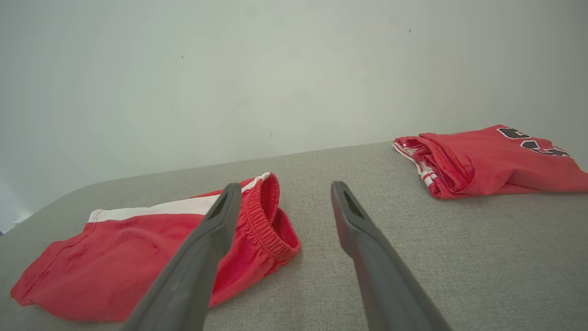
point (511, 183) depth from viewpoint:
25.8 cm
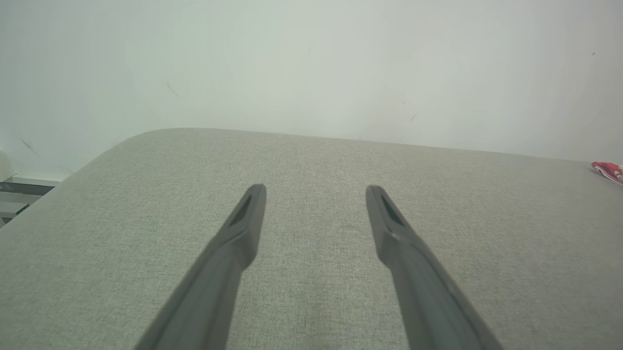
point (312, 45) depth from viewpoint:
55.4 cm
